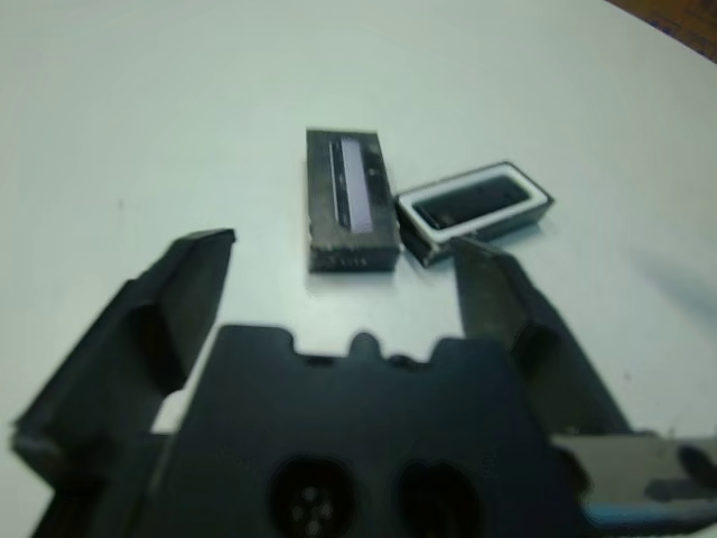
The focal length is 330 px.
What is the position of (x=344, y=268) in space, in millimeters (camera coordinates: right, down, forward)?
(3, -1, 195)

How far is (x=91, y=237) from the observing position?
7.62 inches

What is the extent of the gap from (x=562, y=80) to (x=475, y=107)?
0.511ft

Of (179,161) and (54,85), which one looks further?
(54,85)

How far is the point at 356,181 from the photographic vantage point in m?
0.212

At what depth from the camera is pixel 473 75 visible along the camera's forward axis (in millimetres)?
365

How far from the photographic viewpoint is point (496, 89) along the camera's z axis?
1.162 feet

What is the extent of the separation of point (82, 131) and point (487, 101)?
36.2 centimetres

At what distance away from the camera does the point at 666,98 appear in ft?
1.322

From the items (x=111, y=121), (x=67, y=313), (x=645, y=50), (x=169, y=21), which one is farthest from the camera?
(x=645, y=50)

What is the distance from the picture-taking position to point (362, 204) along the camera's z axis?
20.1 centimetres

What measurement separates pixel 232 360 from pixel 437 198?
0.193 metres

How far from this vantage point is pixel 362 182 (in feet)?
0.693

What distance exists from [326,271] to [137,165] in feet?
0.517

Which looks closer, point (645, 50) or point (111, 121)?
point (111, 121)

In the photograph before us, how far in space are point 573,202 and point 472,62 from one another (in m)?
0.229

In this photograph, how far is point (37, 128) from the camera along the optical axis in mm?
243

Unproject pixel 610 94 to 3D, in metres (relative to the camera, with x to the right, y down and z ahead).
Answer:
(0.320, -0.208, 0.383)

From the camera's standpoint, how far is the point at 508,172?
0.797ft

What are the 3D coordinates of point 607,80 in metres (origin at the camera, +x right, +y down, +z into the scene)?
(0.338, -0.240, 0.407)

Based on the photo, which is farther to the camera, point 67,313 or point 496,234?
point 496,234

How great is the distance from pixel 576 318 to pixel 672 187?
8.27 inches

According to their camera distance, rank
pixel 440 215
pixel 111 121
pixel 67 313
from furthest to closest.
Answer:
pixel 111 121, pixel 440 215, pixel 67 313
